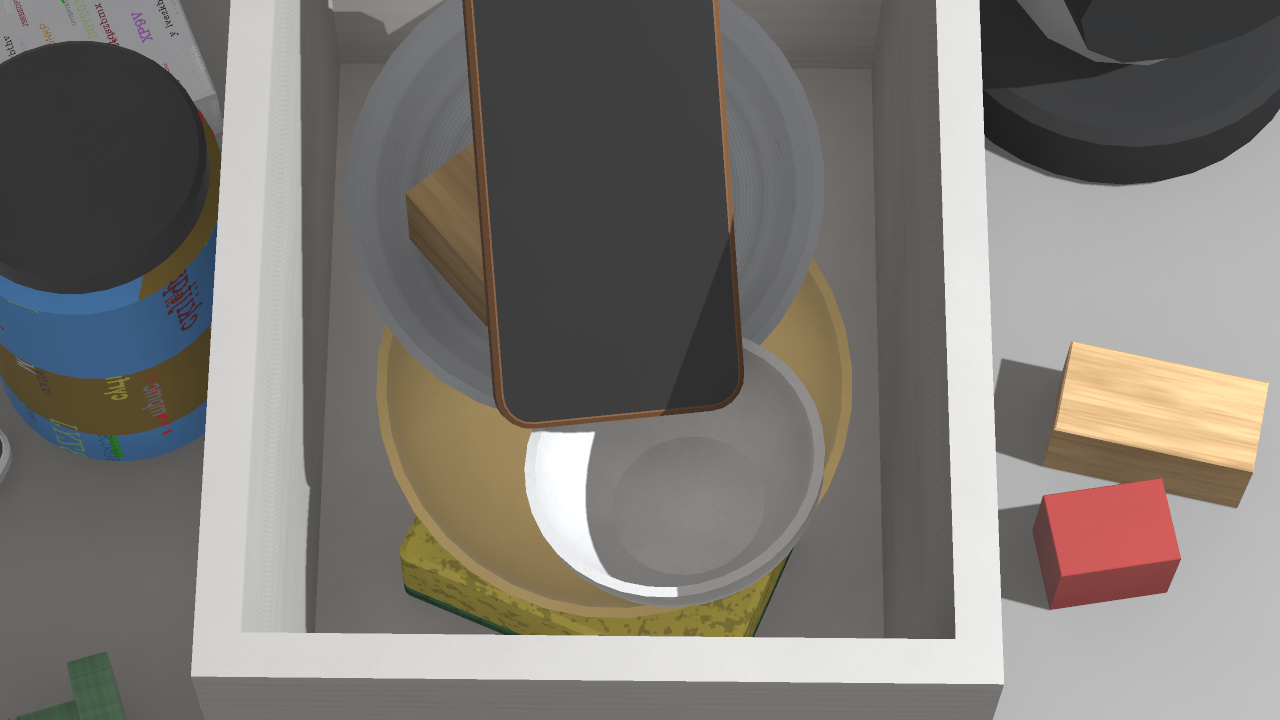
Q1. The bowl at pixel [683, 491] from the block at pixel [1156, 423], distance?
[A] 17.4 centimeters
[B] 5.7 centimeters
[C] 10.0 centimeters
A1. [A]

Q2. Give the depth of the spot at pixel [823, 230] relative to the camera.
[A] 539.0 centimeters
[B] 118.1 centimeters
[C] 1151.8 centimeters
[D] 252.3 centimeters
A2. [B]

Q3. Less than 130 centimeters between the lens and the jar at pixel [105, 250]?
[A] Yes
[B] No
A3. [A]

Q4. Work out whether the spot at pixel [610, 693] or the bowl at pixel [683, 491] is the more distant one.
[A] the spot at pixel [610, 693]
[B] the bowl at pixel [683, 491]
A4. [B]

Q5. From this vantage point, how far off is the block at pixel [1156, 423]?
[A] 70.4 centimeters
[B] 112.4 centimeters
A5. [B]

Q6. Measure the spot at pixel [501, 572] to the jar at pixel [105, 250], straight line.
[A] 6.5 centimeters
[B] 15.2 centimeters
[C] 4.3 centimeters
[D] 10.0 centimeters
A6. [B]

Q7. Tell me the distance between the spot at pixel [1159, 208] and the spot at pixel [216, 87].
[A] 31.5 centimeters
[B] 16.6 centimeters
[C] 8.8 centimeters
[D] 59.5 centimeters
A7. [A]

